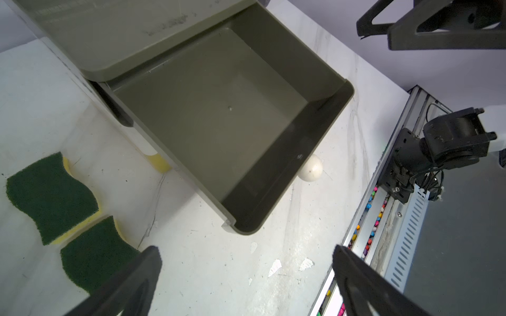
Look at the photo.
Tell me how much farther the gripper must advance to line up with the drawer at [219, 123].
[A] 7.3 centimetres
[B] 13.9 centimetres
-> B
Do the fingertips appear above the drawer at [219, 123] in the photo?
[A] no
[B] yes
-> A
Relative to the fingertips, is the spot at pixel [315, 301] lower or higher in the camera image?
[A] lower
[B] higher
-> A
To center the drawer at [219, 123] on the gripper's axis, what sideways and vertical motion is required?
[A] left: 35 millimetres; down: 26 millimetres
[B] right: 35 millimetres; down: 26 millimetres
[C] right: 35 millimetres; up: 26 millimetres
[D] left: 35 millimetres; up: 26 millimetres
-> D
